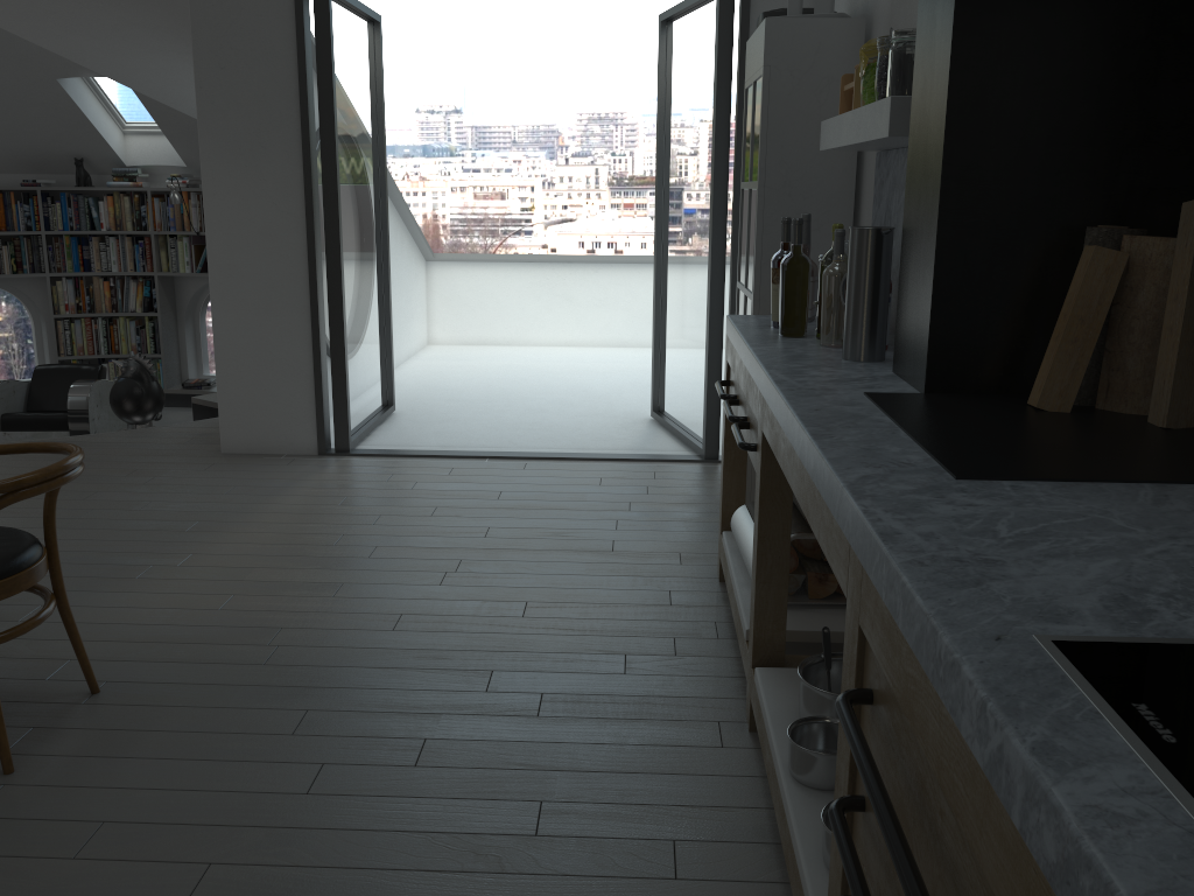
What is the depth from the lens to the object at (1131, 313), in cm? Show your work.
Edges: (1149, 236), (1121, 412)
Actual size across the line of sight ≈ 35.1 cm
Size in the image = sqrt((1149 - 1121)^2 + (412 - 236)^2) = 178 px
Focal length ≈ 1030 px
Depth = focal length * actual size / size in the image = 1030 * 35.1 / 178 = 203.1 cm
